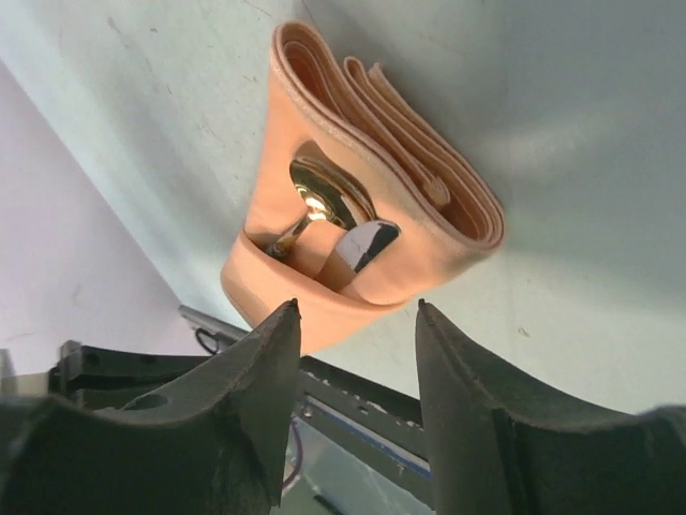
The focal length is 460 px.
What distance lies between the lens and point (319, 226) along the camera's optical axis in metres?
0.206

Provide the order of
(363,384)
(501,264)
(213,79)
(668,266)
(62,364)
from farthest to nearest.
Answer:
(363,384) > (62,364) > (213,79) > (501,264) > (668,266)

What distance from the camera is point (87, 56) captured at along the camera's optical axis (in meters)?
0.348

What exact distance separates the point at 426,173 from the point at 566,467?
0.309 feet

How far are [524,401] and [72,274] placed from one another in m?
0.848

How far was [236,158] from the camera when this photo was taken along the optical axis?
256 mm

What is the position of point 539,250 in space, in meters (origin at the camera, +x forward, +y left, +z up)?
(0.133, -0.058, 0.002)

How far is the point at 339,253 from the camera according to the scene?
0.204 meters

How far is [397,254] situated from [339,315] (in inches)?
2.97

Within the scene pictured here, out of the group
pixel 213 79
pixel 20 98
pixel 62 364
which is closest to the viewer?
pixel 213 79

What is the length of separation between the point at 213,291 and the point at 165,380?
22.8 cm

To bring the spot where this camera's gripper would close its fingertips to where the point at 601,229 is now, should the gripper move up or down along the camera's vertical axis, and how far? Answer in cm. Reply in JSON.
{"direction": "up", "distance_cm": 2.4}

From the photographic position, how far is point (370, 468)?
45.0 centimetres

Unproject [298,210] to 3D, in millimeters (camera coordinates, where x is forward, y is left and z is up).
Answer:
(213, 20, 21)

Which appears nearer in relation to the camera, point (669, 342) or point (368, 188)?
point (669, 342)

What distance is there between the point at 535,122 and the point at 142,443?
106 millimetres

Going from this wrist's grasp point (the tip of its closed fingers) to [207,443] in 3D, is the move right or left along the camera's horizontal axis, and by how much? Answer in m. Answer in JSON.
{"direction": "left", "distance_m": 0.022}

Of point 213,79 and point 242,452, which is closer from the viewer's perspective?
point 242,452

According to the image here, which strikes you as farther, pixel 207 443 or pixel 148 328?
pixel 148 328

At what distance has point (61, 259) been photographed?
2.513ft

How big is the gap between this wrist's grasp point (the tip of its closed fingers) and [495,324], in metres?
0.057

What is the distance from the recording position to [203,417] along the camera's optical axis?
0.205ft

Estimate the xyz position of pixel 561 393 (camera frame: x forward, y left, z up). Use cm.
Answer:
(7.9, -3.8, -2.4)

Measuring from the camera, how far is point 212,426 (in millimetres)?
63

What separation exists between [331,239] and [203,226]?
22.2 cm

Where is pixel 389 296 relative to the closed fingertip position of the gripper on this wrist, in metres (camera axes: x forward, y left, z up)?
(0.037, -0.014, 0.001)

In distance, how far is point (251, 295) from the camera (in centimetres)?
30.7
